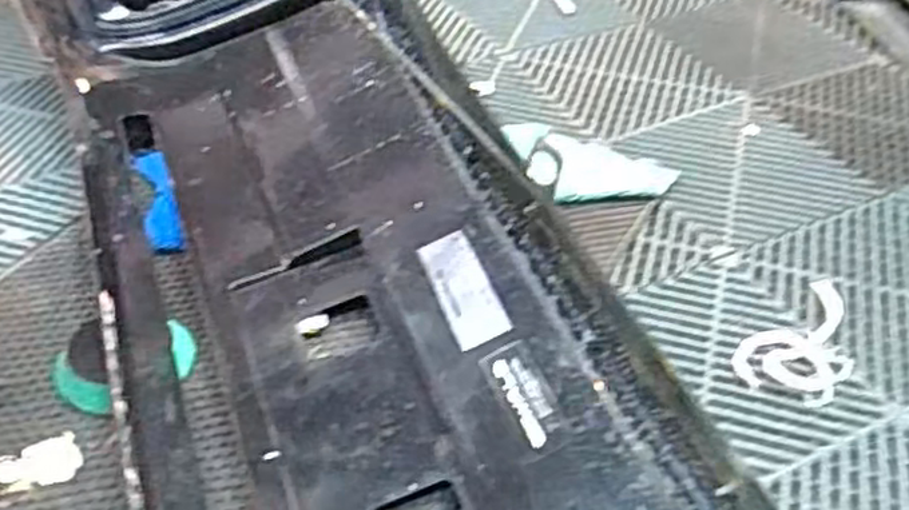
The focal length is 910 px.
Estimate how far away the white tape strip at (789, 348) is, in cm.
72.6
